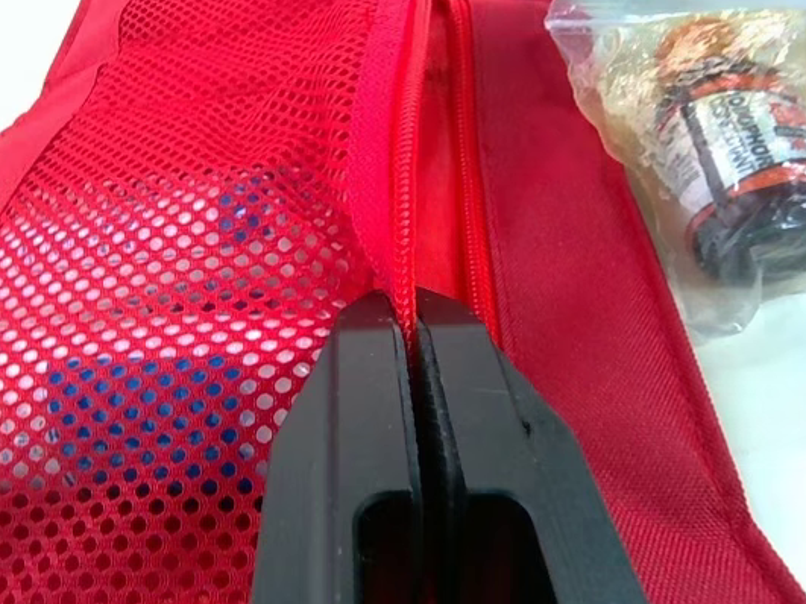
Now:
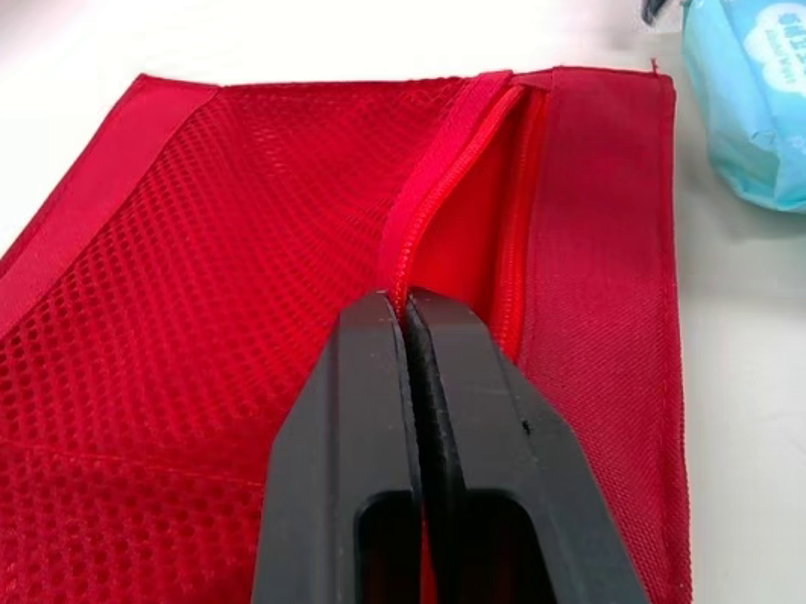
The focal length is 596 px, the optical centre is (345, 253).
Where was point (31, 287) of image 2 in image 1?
[40, 126]
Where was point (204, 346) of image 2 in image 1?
[208, 119]
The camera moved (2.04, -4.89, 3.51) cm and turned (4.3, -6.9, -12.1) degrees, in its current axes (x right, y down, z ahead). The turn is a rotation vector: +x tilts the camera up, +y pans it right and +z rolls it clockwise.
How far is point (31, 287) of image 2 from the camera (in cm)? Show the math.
In image 1: (40, 126)
Lens distortion: small
Without the rotation = (40, 126) rotated by (-4.3, 6.9, 12.1) degrees = (155, 127)
Shift in y = 127 − 287 = -160 px
Pixels from centre = 127 − 253 = -126 px
Depth = (focal length × move down − pixels from centre × move ahead) / shift = (596 × (-4.89) − (-126) × 3.51) / (-160) = (-2914.44 − (-442.26)) / (-160) = -2472.18 / (-160) = 15.5 cm
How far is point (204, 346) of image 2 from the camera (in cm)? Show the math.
In image 1: (208, 119)
Lens distortion: small
Without the rotation = (208, 119) rotated by (-4.3, 6.9, 12.1) degrees = (308, 150)
Shift in y = 150 − 346 = -196 px
Pixels from centre = 150 − 253 = -103 px
Depth = (focal length × move down − pixels from centre × move ahead) / shift = (596 × (-4.89) − (-103) × 3.51) / (-196) = (-2914.44 − (-361.53)) / (-196) = -2552.91 / (-196) = 13.0 cm
